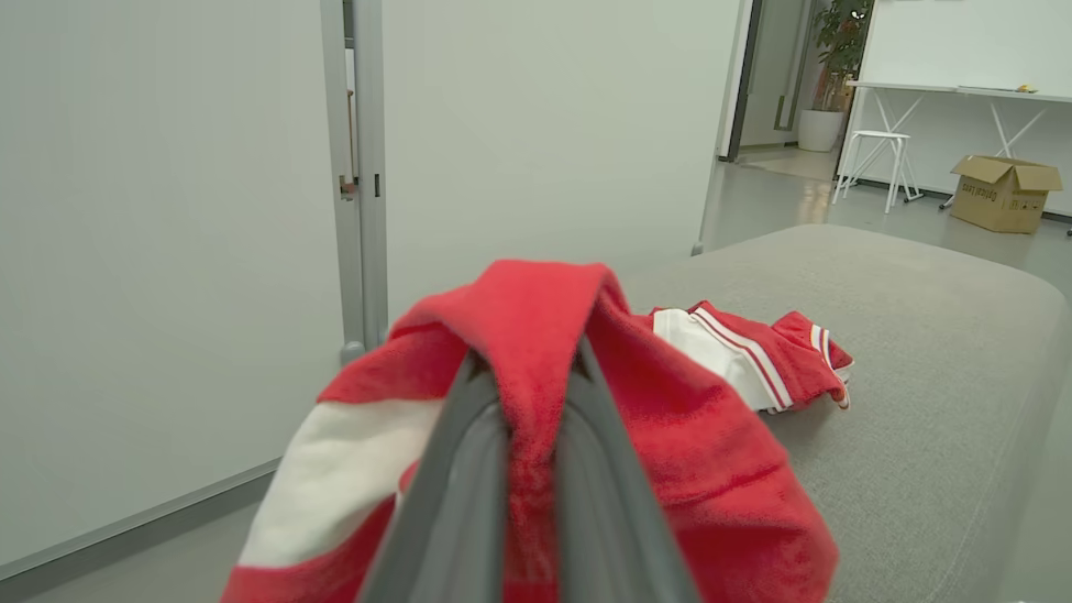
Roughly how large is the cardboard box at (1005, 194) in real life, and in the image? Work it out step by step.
Real size ≈ 35.0 cm
Endpoints: (1001, 231), (1010, 159)
Apparent size = √((1010 − 1001)² + (231 − 159)²) = 73 px
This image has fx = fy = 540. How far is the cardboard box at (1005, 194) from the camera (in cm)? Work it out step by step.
Depth = focal length × real size ÷ apparent size = 540 × 35.0 ÷ 73 = 258.9 cm
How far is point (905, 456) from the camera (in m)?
0.471
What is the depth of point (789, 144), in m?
4.857
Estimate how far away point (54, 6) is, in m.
0.518
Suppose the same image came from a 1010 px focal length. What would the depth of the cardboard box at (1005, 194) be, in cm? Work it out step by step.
Depth = focal length × real size ÷ apparent size = 1010 × 35.0 ÷ 73 = 484.2 cm
